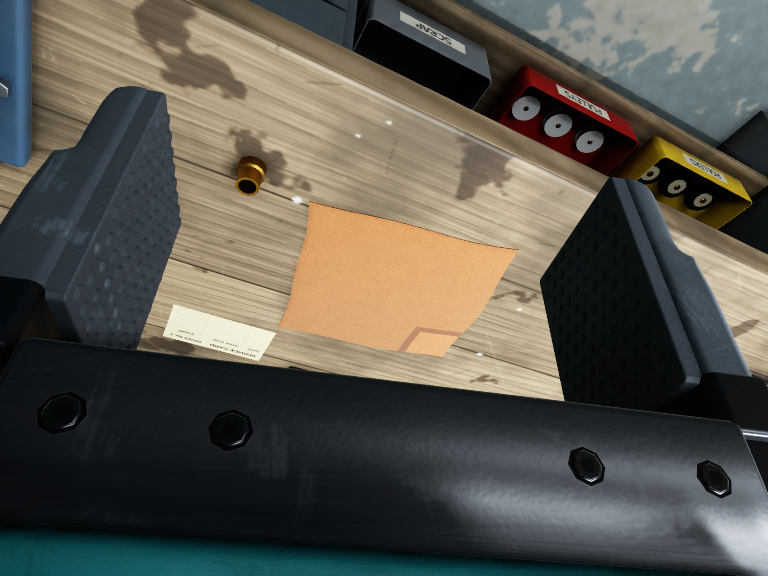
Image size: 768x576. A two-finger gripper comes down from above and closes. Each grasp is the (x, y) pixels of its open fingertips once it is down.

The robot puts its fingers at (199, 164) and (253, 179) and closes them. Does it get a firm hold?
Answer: No

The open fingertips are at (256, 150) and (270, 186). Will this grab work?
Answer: Yes

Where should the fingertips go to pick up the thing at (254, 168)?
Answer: [[224, 161], [277, 178]]

